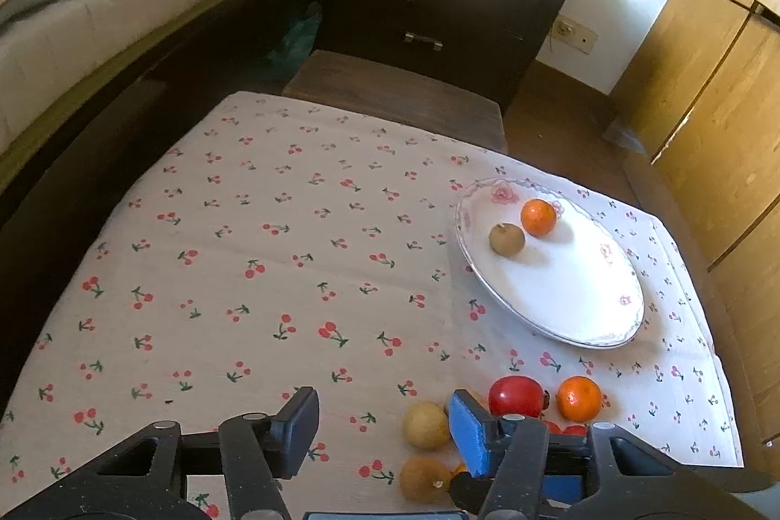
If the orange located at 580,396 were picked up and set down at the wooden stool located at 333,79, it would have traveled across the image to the left.
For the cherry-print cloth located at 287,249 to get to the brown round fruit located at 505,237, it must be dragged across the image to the right.
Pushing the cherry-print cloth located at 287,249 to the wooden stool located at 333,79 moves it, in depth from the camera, farther
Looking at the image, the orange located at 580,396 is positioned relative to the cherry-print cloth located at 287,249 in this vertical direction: down.
